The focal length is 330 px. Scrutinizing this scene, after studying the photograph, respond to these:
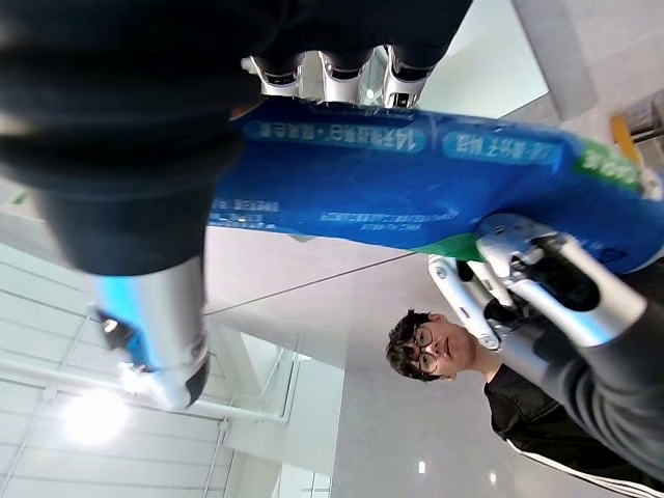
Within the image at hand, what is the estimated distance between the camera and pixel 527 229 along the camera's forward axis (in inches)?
4.94

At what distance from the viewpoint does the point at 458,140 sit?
0.11 meters

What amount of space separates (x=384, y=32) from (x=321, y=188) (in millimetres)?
46

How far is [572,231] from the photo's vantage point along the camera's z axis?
0.452 ft

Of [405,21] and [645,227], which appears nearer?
[405,21]

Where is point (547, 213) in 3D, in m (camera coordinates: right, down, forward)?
(0.094, -0.021, 0.133)

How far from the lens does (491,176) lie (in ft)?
0.39

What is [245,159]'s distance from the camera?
0.10m

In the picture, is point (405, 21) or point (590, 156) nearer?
point (405, 21)

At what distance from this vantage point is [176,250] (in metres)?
0.06

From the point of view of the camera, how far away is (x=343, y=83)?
0.422 ft

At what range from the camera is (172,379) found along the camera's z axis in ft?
0.28

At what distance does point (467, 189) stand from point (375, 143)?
0.04m

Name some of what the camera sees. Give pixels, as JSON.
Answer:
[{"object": "person", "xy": [425, 342]}]

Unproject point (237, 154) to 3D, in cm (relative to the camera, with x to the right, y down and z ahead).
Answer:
(-1.5, -2.1, 6.1)

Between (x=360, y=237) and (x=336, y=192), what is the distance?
0.074 feet

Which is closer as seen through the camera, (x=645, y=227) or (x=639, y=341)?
(x=639, y=341)

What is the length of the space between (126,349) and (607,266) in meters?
0.19
